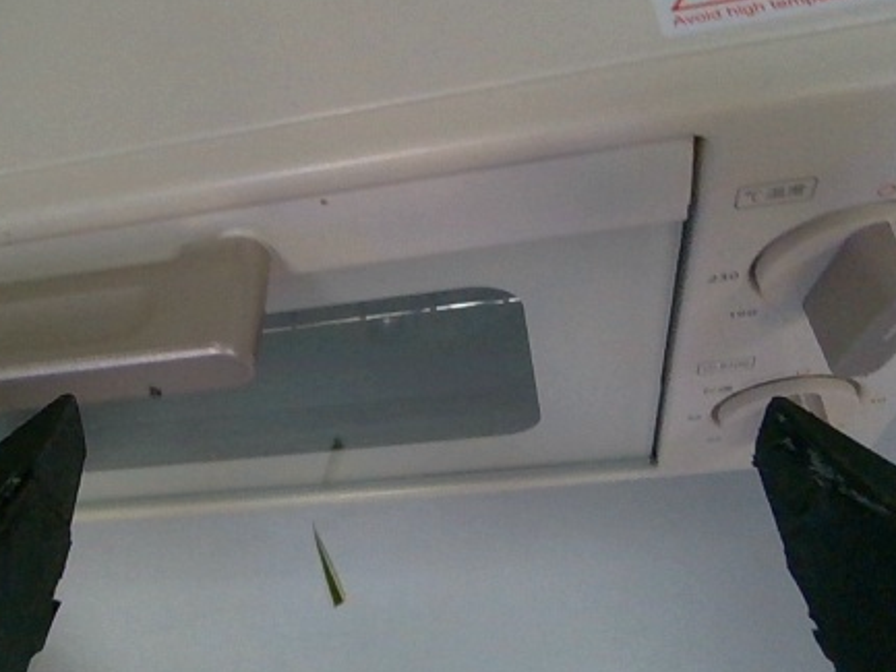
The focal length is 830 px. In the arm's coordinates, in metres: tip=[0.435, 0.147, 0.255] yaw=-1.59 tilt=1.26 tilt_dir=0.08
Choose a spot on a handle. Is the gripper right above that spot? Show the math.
Handle: pixel (160, 329)
Going straight down, the gripper lands at: (417, 453)
Offset right in the image ≈ -0.046 m
Offset up in the image ≈ 0.033 m
Image right, in the arm's axes = (cos(yaw), sin(yaw)) = (cos(-1.59), sin(-1.59)) = (-0.019, -1.000)
Image up, in the arm's axes = (-sin(yaw), cos(yaw)) = (1.000, -0.019)
Move = offset right × image right + offset up × image up = -0.046 × (-0.019, -1.000) + 0.033 × (1.000, -0.019) = (0.034, 0.045) m
Goal = tip + move = (0.435, 0.147) + (0.034, 0.045) = (0.469, 0.192) m
Length of the move = √(0.034² + 0.045²) = 0.056 m
Lined up (within 0.02 m)? 0.056 ≥ 0.02, so no
